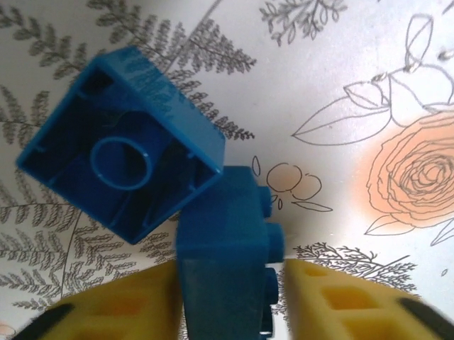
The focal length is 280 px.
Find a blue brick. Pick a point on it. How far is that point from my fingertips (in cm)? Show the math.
Where the fingertips would meet: pixel (234, 271), depth ≈ 9.4 cm
Blue brick: pixel (128, 124), depth ≈ 5.9 cm
Forward = object depth - fingertip depth = 5.9 - 9.4 = -3.5 cm
Right of the fingertips ≈ -2.3 cm
Down from the fingertips ≈ -4.4 cm
Distance = √(forward² + right² + down²) = √((-3.5)² + (-2.3)² + (-4.4)²) = 6.1 cm
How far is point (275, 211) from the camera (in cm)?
9.0
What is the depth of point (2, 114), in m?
0.076
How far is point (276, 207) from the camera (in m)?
0.089
